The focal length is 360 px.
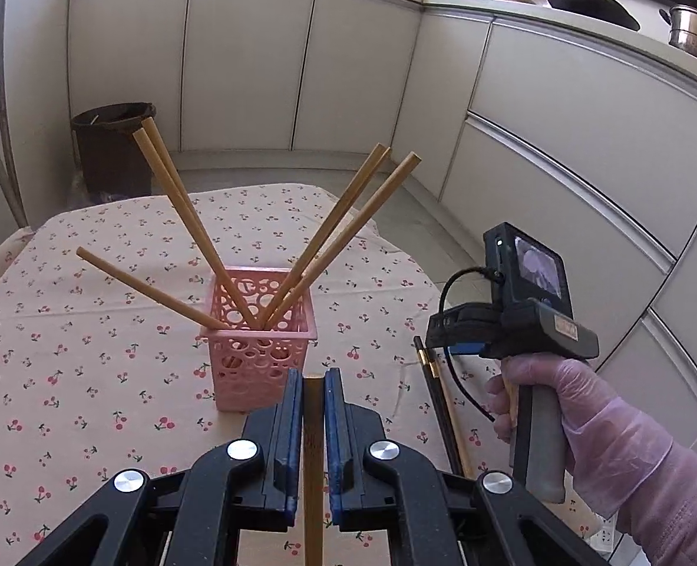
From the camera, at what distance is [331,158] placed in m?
1.338

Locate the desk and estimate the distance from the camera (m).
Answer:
[68, 366], 0.261 m

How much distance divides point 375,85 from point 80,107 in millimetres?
1030

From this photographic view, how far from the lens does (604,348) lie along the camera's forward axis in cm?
62.5

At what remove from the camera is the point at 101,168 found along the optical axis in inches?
30.68

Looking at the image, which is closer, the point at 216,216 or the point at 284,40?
the point at 216,216

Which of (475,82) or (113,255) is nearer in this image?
(113,255)

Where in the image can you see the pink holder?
(257, 354)

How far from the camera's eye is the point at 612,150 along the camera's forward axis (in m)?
0.560

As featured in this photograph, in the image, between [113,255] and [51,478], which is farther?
[113,255]

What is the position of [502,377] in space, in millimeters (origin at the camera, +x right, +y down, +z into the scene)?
(115, 68, 245)

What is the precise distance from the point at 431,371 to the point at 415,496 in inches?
12.12

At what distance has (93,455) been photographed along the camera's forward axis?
21.0 cm

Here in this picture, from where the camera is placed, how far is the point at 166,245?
0.419 m

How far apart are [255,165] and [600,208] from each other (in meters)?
1.104

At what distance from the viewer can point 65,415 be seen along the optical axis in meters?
0.225

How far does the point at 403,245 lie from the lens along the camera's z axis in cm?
105.9

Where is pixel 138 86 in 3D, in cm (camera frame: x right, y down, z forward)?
(-64.9, -63.4, 88.5)

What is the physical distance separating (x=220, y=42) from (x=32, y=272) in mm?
930
